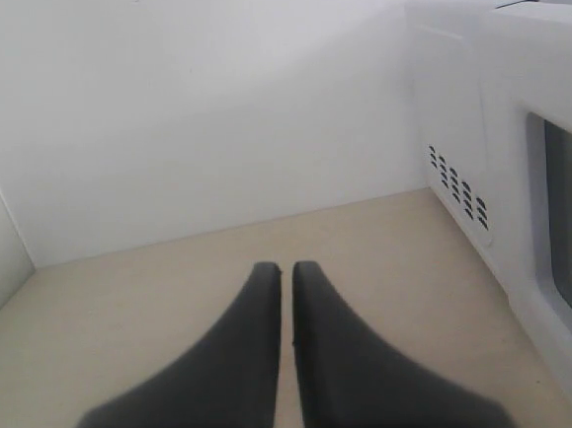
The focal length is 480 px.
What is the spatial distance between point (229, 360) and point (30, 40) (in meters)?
0.602

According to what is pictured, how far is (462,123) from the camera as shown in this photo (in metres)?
0.434

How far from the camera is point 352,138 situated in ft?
2.054

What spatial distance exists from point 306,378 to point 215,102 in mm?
555

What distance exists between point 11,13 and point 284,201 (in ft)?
1.283

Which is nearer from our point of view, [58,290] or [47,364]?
[47,364]

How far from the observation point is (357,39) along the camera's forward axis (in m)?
0.568

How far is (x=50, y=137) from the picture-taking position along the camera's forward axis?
0.607m

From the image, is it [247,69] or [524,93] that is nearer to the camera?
[524,93]

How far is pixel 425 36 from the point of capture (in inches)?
19.33

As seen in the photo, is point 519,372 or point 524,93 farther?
point 519,372

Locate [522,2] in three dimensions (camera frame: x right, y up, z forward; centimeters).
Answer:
(14.9, 13.4, 30.2)

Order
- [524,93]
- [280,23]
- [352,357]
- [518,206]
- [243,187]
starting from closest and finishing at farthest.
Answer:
1. [352,357]
2. [524,93]
3. [518,206]
4. [280,23]
5. [243,187]

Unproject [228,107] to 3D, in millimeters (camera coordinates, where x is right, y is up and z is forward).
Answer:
(-72, 133, 600)

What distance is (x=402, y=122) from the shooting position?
0.619 metres

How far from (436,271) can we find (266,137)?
0.266 metres

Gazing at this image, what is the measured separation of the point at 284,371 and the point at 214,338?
0.109ft

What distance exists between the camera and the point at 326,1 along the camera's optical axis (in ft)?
1.794

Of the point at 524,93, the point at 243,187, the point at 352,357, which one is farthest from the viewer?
the point at 243,187

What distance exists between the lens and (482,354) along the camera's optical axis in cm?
38.9

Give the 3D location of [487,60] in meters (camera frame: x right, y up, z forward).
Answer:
(0.140, 0.107, 0.334)

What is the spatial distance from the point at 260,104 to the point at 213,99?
0.189 ft

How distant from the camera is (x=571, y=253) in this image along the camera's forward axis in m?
0.306
